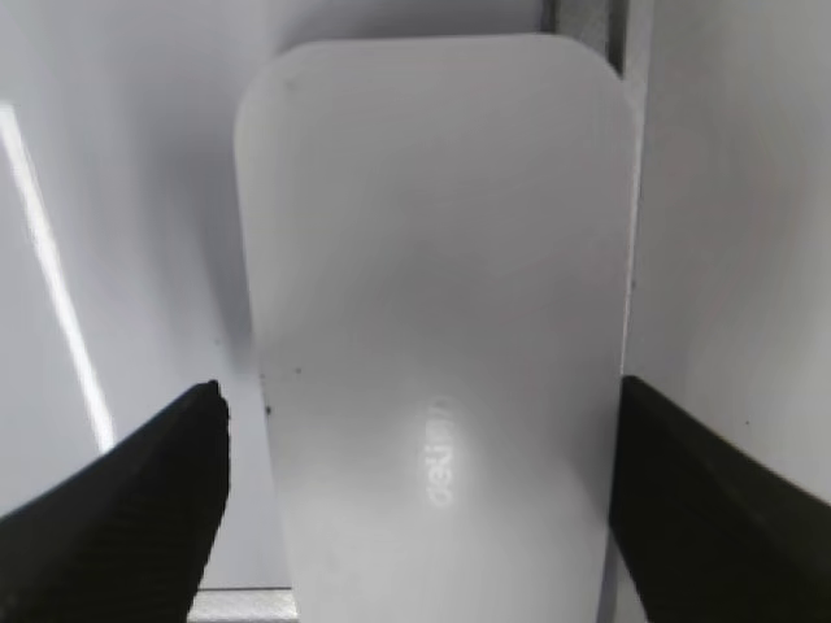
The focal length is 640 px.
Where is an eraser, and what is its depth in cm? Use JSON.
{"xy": [435, 325], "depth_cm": 10.8}
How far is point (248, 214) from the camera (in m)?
0.103
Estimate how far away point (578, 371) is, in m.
0.110
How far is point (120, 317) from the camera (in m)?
0.147
